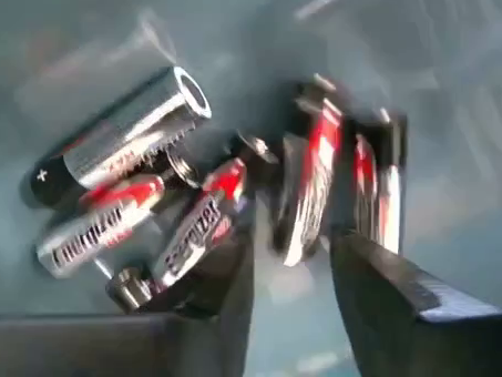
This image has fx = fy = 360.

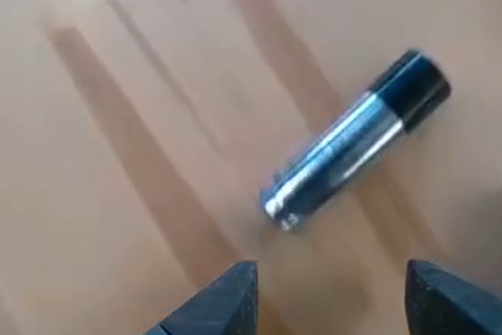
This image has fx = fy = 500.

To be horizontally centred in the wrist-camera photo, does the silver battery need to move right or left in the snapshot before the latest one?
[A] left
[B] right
[B]
